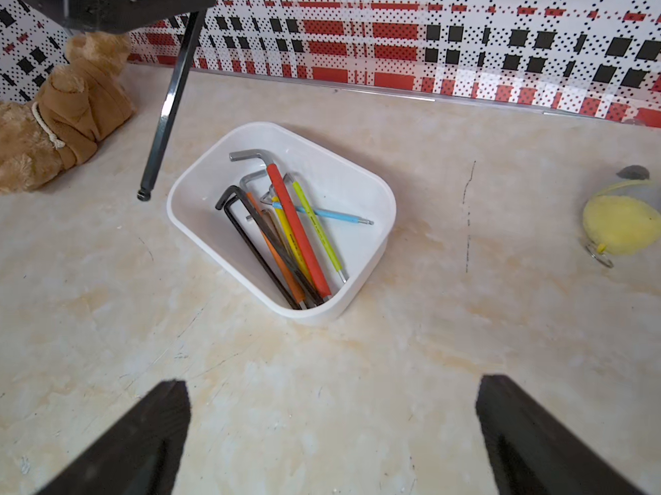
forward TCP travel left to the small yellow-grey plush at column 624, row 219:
218 millimetres
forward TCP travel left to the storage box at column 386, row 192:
271 millimetres
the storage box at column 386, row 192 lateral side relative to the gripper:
Right
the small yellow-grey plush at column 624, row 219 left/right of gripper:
Right
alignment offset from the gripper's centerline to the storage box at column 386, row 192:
Right: 62 millimetres, down: 55 millimetres
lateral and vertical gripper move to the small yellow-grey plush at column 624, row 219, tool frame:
Right: 274 millimetres, down: 56 millimetres
